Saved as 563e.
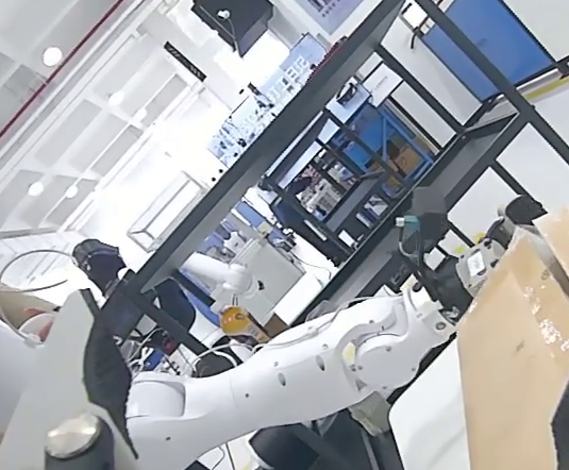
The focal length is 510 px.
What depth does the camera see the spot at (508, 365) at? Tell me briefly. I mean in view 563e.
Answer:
The camera depth at the spot at (508, 365) is 1.3 feet.
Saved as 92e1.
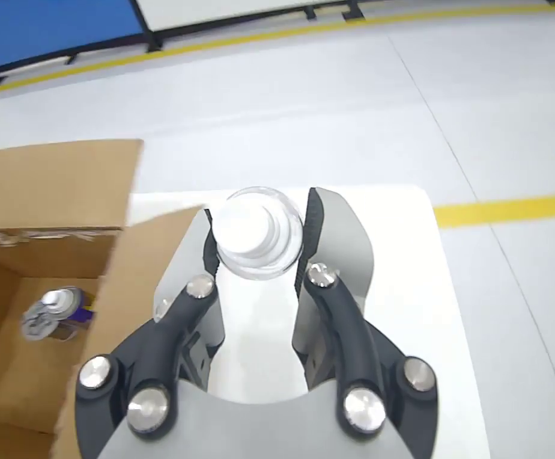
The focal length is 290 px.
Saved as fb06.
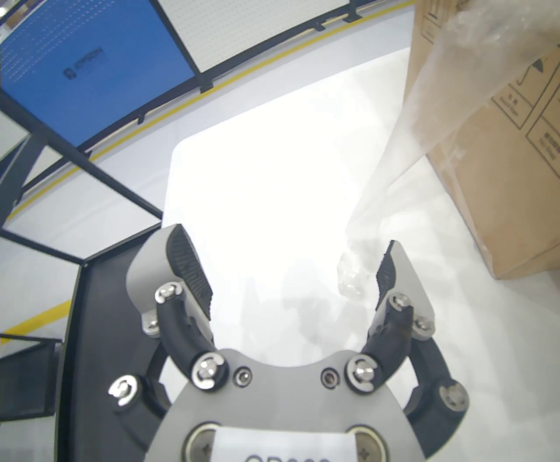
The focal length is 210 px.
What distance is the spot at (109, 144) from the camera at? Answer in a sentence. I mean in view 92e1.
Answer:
The z-distance from the camera to the spot at (109, 144) is 1.2 feet.
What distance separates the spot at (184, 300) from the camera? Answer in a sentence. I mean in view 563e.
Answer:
The camera is separated from the spot at (184, 300) by 6.0 feet.
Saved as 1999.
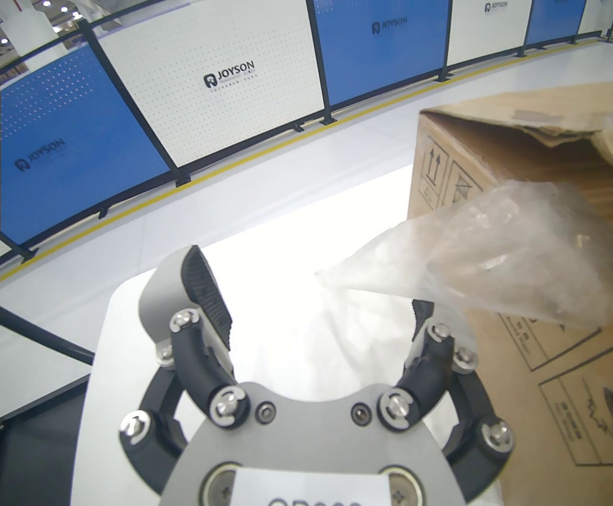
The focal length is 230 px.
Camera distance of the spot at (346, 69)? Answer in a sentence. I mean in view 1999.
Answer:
In camera coordinates, the spot at (346, 69) has a depth of 6.5 feet.
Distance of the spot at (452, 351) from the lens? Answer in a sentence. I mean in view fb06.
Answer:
Seen from the camera, the spot at (452, 351) lies at a depth of 0.5 feet.
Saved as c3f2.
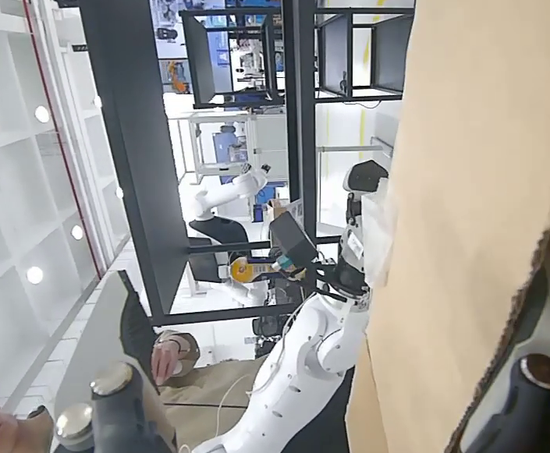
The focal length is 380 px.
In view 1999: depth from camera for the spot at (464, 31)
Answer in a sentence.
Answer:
The distance from the camera to the spot at (464, 31) is 6.8 feet.
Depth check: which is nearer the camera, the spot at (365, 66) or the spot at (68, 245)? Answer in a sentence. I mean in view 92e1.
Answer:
Of the two, the spot at (365, 66) and the spot at (68, 245), the one nearest the camera is the spot at (68, 245).
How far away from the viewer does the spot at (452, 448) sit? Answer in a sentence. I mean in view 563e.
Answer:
The camera sees the spot at (452, 448) at a depth of 2.1 feet.
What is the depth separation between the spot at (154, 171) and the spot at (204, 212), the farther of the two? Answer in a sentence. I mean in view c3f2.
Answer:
The front-to-back separation from the spot at (154, 171) back to the spot at (204, 212) is 2.9 feet.
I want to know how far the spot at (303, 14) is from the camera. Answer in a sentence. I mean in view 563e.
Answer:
From where the picture was taken, the spot at (303, 14) is about 12.8 feet away.
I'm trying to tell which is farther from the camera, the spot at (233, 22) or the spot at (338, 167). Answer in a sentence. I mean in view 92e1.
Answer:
Between the spot at (233, 22) and the spot at (338, 167), the more distant from the lens is the spot at (233, 22).
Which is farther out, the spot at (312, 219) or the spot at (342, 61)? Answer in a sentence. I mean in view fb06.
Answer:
Given the spot at (312, 219) and the spot at (342, 61), the farther one from the lens is the spot at (342, 61).
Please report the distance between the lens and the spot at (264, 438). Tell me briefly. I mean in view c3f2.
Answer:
The camera depth at the spot at (264, 438) is 1.8 feet.
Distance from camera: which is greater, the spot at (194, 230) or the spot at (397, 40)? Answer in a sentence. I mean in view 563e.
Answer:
Between the spot at (397, 40) and the spot at (194, 230), the one that lies farther from the camera is the spot at (397, 40).
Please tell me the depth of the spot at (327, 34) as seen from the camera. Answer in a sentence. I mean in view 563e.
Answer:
The photo places the spot at (327, 34) at a depth of 12.7 feet.
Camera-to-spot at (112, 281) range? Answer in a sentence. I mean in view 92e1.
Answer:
The distance between the lens and the spot at (112, 281) is 1.0 feet.
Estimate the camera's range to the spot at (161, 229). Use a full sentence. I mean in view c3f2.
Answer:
The distance between the camera and the spot at (161, 229) comes out to 2.7 feet.
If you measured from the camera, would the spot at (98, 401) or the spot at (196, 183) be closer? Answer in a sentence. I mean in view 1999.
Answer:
Weighing the spot at (98, 401) against the spot at (196, 183) for camera distance, the nearer is the spot at (98, 401).
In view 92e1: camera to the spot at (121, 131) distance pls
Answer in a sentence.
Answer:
Judging by eye, the spot at (121, 131) is 5.3 feet from the camera.
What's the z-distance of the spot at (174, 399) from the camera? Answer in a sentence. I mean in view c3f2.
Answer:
Measured from the camera, the spot at (174, 399) is 3.1 feet away.
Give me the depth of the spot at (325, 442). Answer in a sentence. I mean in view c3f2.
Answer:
The distance between the lens and the spot at (325, 442) is 2.6 feet.
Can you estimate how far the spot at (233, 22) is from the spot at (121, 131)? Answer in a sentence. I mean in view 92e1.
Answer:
The 3D distance between the spot at (121, 131) and the spot at (233, 22) comes to 3.8 feet.
